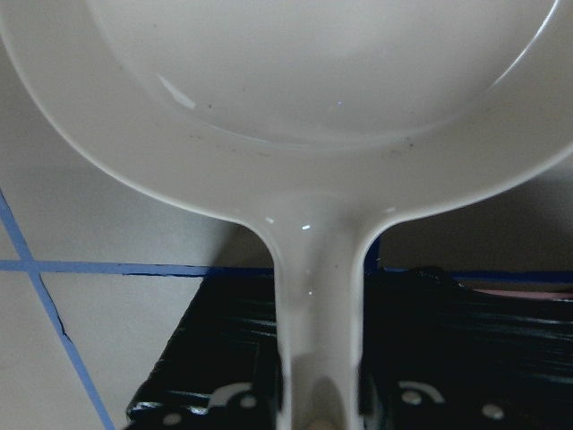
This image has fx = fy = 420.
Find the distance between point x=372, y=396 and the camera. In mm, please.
About 131 mm.
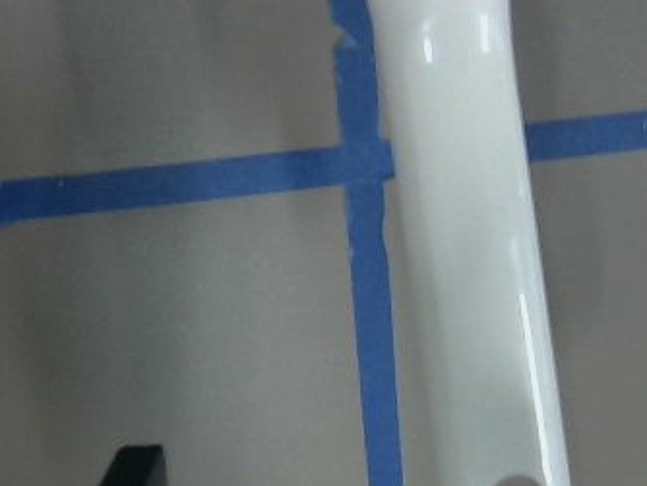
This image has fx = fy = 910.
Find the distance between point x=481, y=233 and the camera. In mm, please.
About 157 mm.
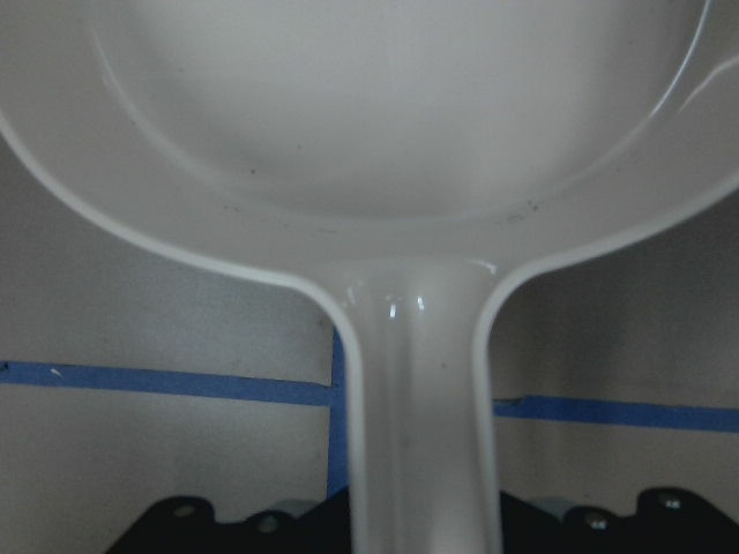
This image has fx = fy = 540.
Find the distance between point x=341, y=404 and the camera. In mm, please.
About 210 mm.
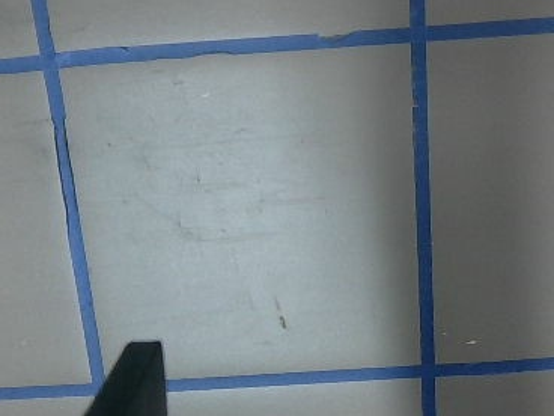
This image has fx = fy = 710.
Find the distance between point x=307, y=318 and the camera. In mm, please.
About 499 mm.
